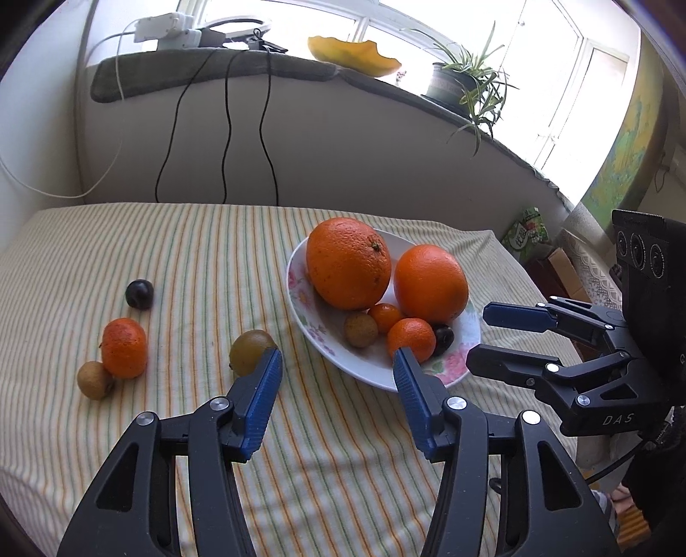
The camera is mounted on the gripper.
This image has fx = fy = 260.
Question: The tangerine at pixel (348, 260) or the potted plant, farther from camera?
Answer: It's the potted plant.

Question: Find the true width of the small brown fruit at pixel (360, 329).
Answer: Close to 25 millimetres.

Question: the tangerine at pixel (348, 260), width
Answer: It's about 61 millimetres across.

